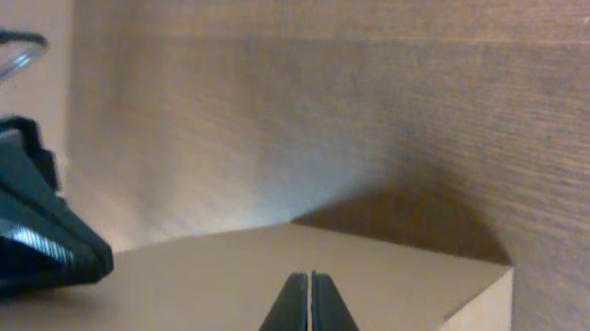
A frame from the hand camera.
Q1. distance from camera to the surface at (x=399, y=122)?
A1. 26.5 centimetres

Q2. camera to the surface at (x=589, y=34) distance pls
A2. 18.5 centimetres

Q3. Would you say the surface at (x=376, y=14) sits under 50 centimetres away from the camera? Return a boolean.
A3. true

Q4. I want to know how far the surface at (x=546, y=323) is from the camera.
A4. 20.6 centimetres

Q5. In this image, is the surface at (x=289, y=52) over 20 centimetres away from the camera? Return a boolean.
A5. true

